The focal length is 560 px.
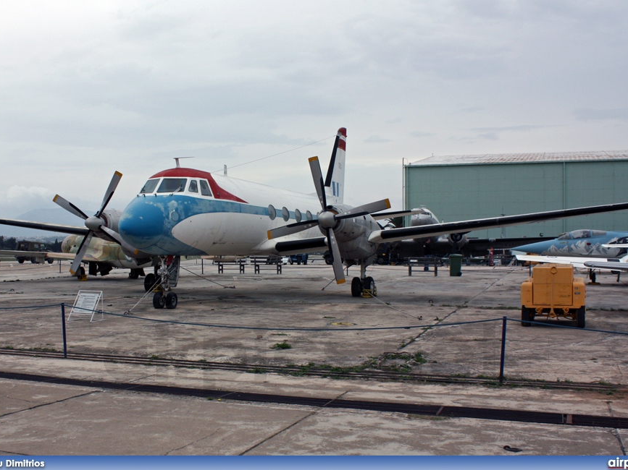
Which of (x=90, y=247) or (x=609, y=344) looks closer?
(x=609, y=344)

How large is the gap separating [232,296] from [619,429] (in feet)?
47.8

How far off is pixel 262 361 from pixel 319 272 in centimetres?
2576

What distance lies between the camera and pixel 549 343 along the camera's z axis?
9.97 metres

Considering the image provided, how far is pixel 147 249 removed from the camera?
1454cm

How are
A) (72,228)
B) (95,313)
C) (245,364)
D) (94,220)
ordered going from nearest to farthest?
1. (245,364)
2. (95,313)
3. (94,220)
4. (72,228)

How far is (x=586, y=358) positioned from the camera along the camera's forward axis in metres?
8.77

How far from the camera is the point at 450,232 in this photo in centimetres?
1735

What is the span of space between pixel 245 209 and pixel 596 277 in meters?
22.3

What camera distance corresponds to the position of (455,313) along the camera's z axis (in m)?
14.3

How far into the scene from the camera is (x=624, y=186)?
5674 cm

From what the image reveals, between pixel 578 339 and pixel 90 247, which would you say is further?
pixel 90 247

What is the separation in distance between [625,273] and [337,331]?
28.2 m

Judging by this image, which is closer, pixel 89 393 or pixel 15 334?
pixel 89 393

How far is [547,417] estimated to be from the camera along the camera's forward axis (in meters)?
5.81

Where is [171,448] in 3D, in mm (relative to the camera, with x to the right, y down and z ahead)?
(-1219, 1828, 4761)

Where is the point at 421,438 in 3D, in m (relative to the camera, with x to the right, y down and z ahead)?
(0.97, 1.84, 5.08)

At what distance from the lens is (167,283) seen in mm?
15242

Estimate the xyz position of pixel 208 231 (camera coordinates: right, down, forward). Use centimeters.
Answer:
(-300, -9, 1581)

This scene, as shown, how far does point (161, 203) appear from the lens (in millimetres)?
14594

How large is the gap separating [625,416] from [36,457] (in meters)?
5.62

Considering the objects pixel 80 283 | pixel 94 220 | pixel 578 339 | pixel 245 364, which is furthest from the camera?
pixel 80 283

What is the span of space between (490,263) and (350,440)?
4573 cm
